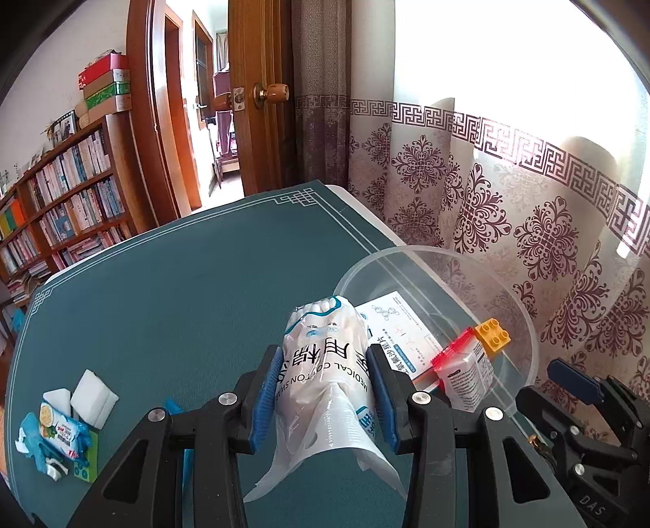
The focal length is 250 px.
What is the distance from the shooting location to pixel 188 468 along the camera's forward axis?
131 millimetres

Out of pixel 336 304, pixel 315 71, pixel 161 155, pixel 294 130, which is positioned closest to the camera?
pixel 336 304

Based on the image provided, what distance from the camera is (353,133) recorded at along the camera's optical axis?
63.6 cm

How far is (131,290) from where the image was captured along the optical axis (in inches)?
11.53

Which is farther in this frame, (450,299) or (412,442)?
(450,299)

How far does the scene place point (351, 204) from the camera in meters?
0.455

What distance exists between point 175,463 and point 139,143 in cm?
142.3

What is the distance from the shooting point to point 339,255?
0.341 metres

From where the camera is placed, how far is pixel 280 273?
12.44 inches

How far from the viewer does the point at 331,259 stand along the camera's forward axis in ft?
1.098

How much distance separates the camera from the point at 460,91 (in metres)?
0.283

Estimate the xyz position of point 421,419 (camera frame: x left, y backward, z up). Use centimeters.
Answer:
(-3.1, -7.0, -4.4)

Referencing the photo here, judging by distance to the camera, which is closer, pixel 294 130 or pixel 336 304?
pixel 336 304

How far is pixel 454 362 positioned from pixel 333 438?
134 mm

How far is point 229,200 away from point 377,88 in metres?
2.230

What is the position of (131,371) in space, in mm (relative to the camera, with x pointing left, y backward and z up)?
(221, -206, -97)

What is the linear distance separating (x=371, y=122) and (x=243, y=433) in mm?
744

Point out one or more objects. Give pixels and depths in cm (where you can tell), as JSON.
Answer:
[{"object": "blue crumpled glove", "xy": [32, 442]}, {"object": "blue wet-wipe packet", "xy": [61, 430]}, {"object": "open wooden door", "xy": [260, 101], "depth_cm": 45.9}, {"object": "wooden bookshelf", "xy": [73, 202]}, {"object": "dark green table", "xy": [183, 293], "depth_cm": 29.1}, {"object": "green card", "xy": [92, 454]}]
